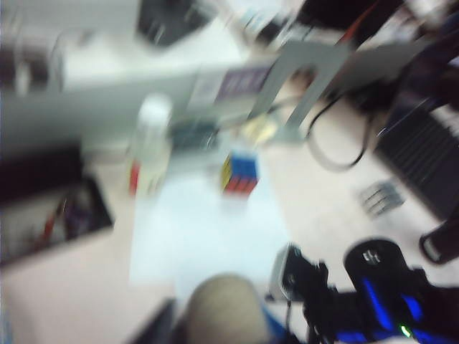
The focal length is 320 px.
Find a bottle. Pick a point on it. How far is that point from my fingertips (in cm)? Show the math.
Where the fingertips would meet: pixel (203, 303), depth ≈ 9.5 cm
Bottle: pixel (148, 152), depth ≈ 47.9 cm
Ahead = object depth - fingertip depth = 47.9 - 9.5 = 38.4 cm
Right of the fingertips ≈ -11.9 cm
Down from the fingertips ≈ -6.8 cm
Straight-line distance = √(ahead² + right² + down²) = √(38.4² + (-11.9)² + (-6.8)²) = 40.8 cm
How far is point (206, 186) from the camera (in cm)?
64.2
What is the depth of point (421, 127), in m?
0.987
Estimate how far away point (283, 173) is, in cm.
72.5
